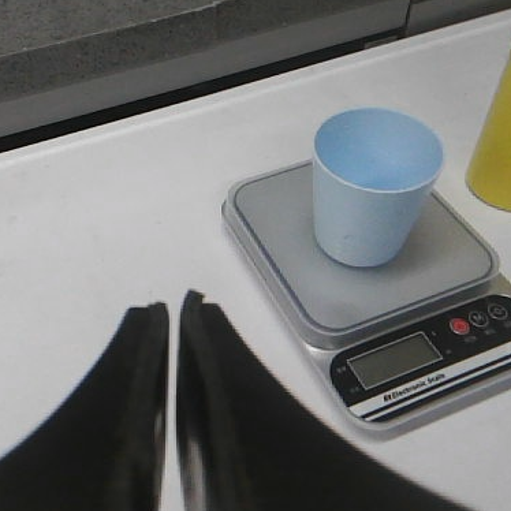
- Imagine arms parked at each side of the frame. Which arm, right or left, would need to stretch less to reach the cup?
- Right
- If the robot kept only the right half of the image, would the cup still be visible?
- Yes
- Suppose a robot must pull the scale located at (413, 336), not push it, so it ends up further off-centre in the image. Which side of the scale located at (413, 336) should the gripper hold, right or left?
- Right
